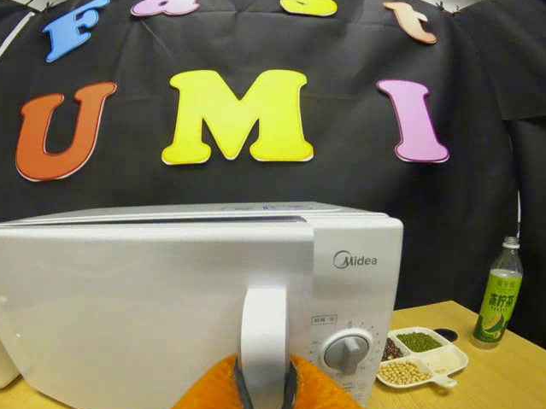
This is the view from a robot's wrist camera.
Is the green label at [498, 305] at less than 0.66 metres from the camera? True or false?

True

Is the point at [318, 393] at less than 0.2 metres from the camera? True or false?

True

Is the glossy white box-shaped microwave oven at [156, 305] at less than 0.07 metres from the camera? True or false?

False

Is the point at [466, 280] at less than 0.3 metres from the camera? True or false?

False

